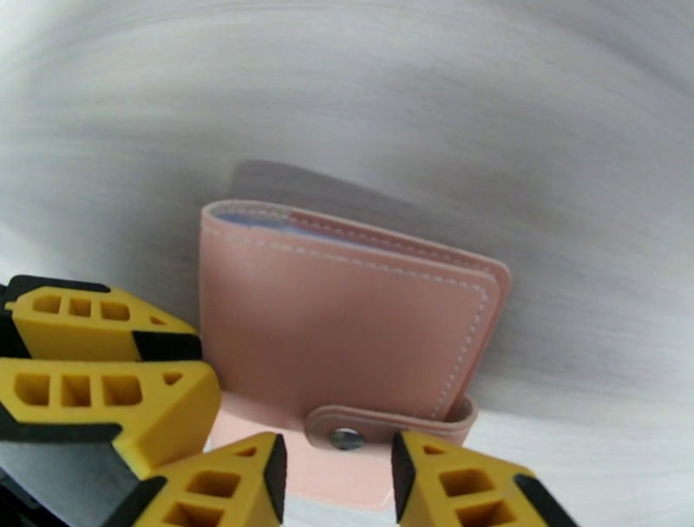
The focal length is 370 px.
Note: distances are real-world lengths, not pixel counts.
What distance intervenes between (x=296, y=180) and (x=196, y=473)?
7.5cm

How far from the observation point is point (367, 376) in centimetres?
8.6

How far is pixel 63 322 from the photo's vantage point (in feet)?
0.248

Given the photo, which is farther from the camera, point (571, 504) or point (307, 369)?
point (571, 504)

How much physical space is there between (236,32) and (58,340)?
0.322 ft

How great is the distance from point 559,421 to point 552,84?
0.334ft

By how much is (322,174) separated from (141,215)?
66mm

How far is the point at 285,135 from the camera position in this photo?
87 millimetres

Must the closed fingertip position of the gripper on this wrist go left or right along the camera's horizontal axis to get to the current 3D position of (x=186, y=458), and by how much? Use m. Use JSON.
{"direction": "left", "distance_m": 0.039}

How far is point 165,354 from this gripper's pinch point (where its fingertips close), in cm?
6.1

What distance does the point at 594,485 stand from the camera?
105 mm

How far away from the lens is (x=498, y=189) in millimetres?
79

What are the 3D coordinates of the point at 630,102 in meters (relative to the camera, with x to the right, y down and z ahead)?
(0.071, -0.041, 0.060)

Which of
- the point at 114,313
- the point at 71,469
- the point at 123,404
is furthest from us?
the point at 114,313

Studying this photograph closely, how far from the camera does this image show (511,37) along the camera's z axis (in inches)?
2.54

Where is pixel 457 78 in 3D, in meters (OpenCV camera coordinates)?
(0.025, -0.043, 0.072)

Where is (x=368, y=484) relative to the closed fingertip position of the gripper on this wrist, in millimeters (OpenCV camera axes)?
(5, 21, 12)

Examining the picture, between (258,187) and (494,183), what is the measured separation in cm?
6.0

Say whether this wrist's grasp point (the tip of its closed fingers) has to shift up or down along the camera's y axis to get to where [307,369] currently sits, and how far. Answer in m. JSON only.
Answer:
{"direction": "up", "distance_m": 0.024}

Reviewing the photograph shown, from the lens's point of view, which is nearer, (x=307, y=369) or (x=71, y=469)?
(x=71, y=469)

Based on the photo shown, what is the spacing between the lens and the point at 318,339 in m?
0.084

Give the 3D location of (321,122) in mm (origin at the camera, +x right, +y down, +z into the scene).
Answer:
(-6, -35, 84)

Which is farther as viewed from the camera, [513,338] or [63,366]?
[513,338]

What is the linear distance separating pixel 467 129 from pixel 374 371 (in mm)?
61

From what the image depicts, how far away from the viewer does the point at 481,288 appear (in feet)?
0.253

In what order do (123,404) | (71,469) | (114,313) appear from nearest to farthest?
(71,469)
(123,404)
(114,313)

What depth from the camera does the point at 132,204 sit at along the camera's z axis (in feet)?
0.352
